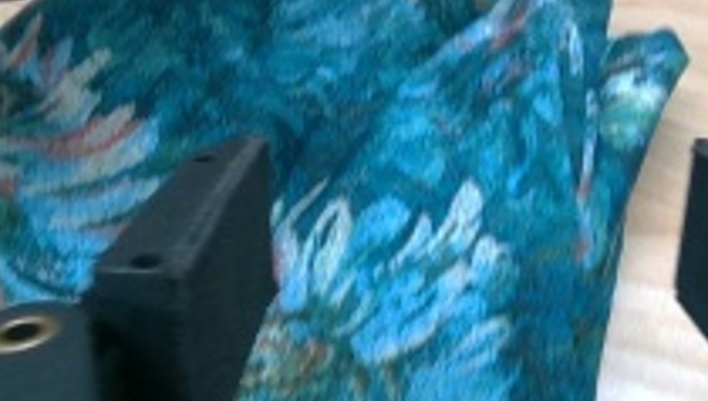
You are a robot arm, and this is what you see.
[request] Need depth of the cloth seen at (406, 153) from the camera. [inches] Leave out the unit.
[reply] 7.4
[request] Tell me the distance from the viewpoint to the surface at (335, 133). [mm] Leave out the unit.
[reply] 211
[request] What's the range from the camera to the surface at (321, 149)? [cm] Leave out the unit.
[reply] 20.8
